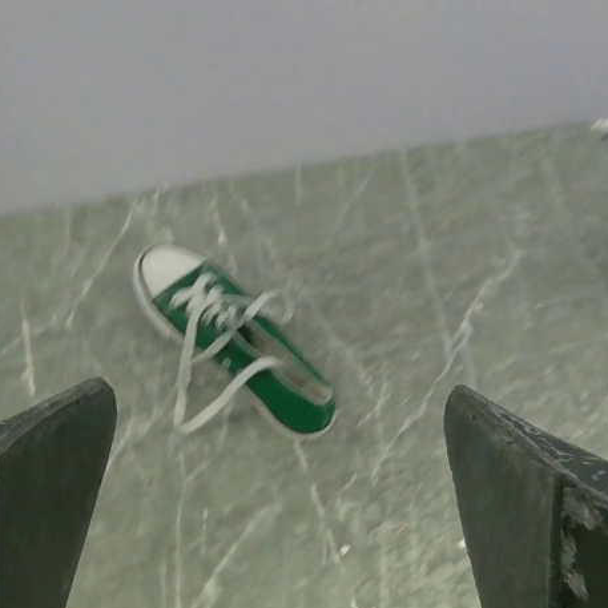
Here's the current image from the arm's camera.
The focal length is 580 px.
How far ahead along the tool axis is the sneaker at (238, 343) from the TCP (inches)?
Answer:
9.8
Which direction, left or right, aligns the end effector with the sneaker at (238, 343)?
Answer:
left
